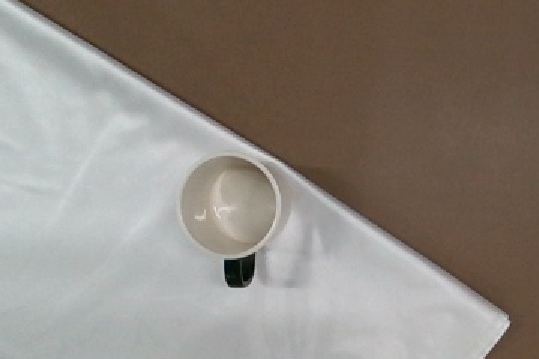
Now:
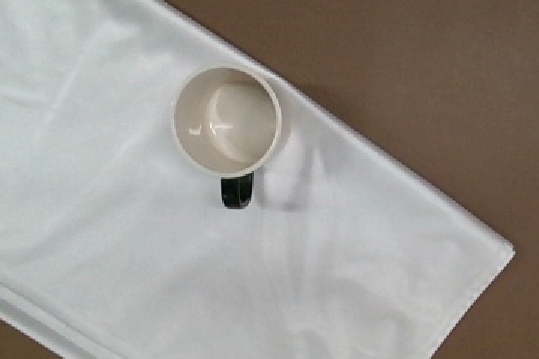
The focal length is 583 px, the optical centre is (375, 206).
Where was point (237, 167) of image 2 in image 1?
[240, 248]
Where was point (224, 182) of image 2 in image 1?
[227, 263]
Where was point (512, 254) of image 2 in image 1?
[508, 324]
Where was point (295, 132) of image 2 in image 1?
[294, 213]
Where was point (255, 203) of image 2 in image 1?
[258, 281]
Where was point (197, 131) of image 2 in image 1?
[202, 216]
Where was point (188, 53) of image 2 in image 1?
[193, 141]
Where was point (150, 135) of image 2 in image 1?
[157, 219]
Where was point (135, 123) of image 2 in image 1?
[143, 208]
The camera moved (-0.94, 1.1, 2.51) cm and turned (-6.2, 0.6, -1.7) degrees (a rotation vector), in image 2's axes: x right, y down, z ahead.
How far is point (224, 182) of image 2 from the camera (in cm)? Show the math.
Same point in image 1: (227, 263)
Lens distortion: small
Without the rotation = (227, 263) rotated by (6.2, -0.6, 1.7) degrees = (220, 195)
Parallax in y = 195 - 182 = 13 px
Pixels from centre = 195 - 206 = -11 px
Depth = (focal length * move down - pixels from centre * move ahead) / parallax = (583 * 1.1 - (-11) * 2.51) / 13 = (641.3 - (-27.61)) / 13 = 668.91 / 13 = 51.5 cm
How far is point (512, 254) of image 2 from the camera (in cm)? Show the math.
Same point in image 1: (508, 324)
Lens distortion: small
Without the rotation = (508, 324) rotated by (6.2, -0.6, 1.7) degrees = (497, 263)
Parallax in x = 497 - 512 = -15 px
Pixels from centre = 497 - 375 = 122 px
Depth = (focal length * move right - pixels from centre * move ahead) / parallax = (583 * (-0.94) - 122 * 2.51) / (-15) = (-548.02 - 306.22) / (-15) = -854.24 / (-15) = 56.9 cm
